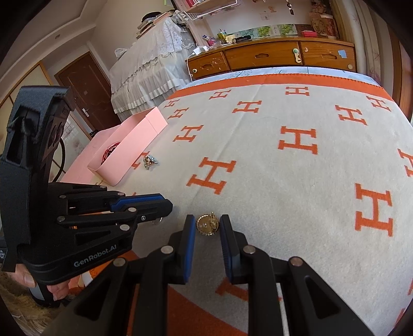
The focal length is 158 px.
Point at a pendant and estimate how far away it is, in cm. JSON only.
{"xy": [207, 225], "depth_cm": 12.5}
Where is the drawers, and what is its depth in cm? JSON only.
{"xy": [271, 58], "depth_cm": 67.5}
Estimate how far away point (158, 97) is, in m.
1.327
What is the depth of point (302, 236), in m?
0.096
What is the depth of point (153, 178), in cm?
21.4
